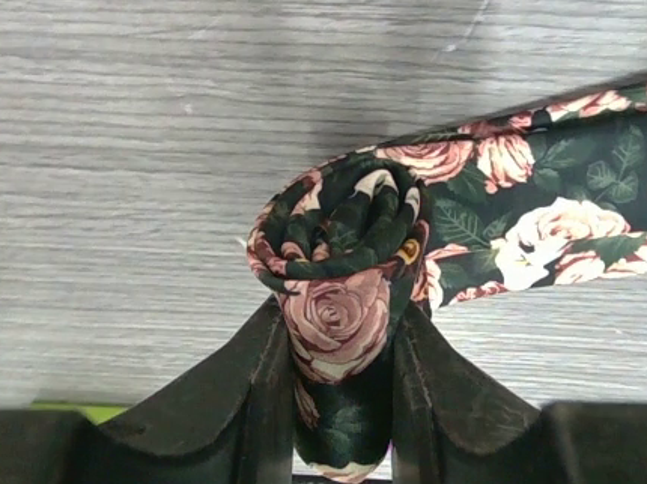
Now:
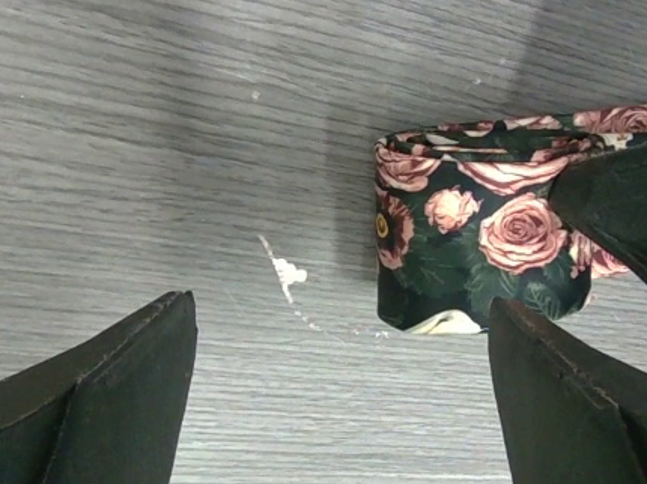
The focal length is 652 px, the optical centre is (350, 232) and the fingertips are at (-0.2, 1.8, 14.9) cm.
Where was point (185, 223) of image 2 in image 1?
[162, 233]
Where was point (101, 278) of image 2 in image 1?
[106, 283]
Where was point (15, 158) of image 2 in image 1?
out of view
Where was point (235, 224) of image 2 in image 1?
[209, 230]
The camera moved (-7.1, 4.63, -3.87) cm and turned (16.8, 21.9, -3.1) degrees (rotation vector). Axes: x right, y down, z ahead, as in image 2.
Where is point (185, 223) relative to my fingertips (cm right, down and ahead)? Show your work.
Same point in image 1: (162, 233)
Lens distortion: small
Without the rotation = (162, 233) rotated by (-16.8, -21.9, 3.1) degrees = (-186, 434)
Parallax in x = -186 - 185 = -371 px
Pixels from centre = -186 - 350 = -536 px
Depth = (focal length * move right - pixels from centre * move ahead) / parallax = (652 * (-7.1) - (-536) * (-3.87)) / (-371) = (-4629.2 - 2074.32) / (-371) = -6703.52 / (-371) = 18.1 cm
Right of the camera = (x - centre x) * depth / focal length = (185 - 350) * 18.1 / 652 = -4.6 cm
Down from the camera = (y - centre y) * depth / focal length = (223 - 232) * 18.1 / 652 = -0.2 cm
From the fingertips = (right, down, depth) - fingertips = (-4.6, -0.2, 18.1) - (-0.2, 1.8, 14.9) = (-4.4, -2.0, 3.2) cm
Between the fingers? no
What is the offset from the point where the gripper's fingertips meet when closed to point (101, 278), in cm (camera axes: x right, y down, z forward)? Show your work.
Same point in image 1: (106, 283)
Lens distortion: small
Without the rotation = (106, 283) rotated by (-16.8, -21.9, 3.1) degrees = (-296, 506)
Parallax in x = -296 - 101 = -397 px
Pixels from centre = -296 - 350 = -646 px
Depth = (focal length * move right - pixels from centre * move ahead) / parallax = (652 * (-7.1) - (-646) * (-3.87)) / (-397) = (-4629.2 - 2500.02) / (-397) = -7129.22 / (-397) = 18.0 cm
Right of the camera = (x - centre x) * depth / focal length = (101 - 350) * 18.0 / 652 = -6.9 cm
Down from the camera = (y - centre y) * depth / focal length = (278 - 232) * 18.0 / 652 = 1.3 cm
From the fingertips = (right, down, depth) - fingertips = (-6.9, 1.3, 18.0) - (-0.2, 1.8, 14.9) = (-6.7, -0.5, 3.1) cm
Between the fingers? no
